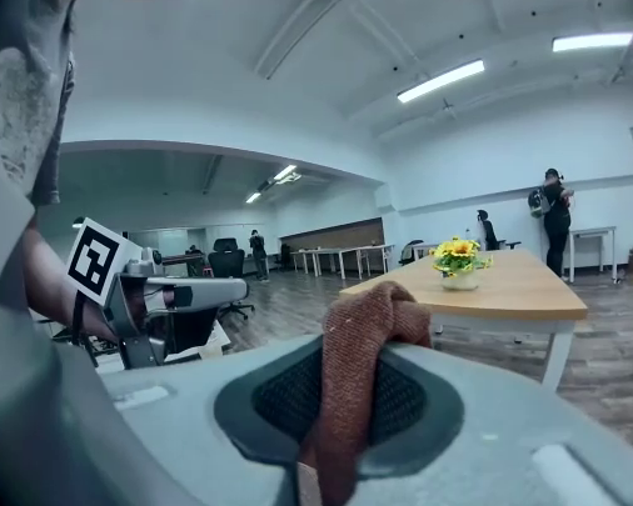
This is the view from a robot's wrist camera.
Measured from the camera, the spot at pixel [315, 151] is 2.67 metres away.
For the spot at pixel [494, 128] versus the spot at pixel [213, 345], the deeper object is the spot at pixel [494, 128].
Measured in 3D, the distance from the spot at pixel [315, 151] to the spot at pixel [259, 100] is 1.09 metres.
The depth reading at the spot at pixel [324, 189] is 5.56 metres.
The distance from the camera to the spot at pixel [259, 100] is 2.10 metres.
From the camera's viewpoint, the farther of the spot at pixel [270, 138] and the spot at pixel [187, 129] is the spot at pixel [270, 138].
